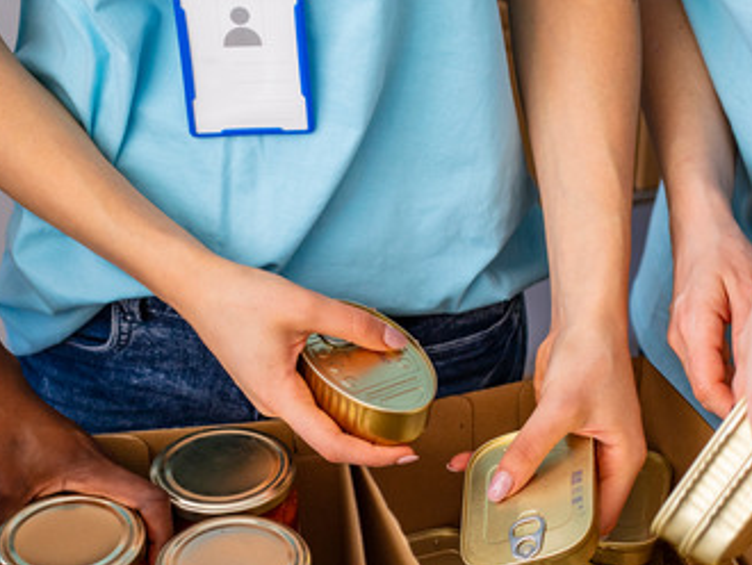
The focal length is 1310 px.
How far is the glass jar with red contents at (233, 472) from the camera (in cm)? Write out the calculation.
Edge pixels: (150, 477), (295, 477)
Real span ≈ 12.1 cm
Span in pixels = 295 - 150 = 145 px
Depth = focal length * real span / span in pixels = 1310 * 12.1 / 145 = 109.3 cm
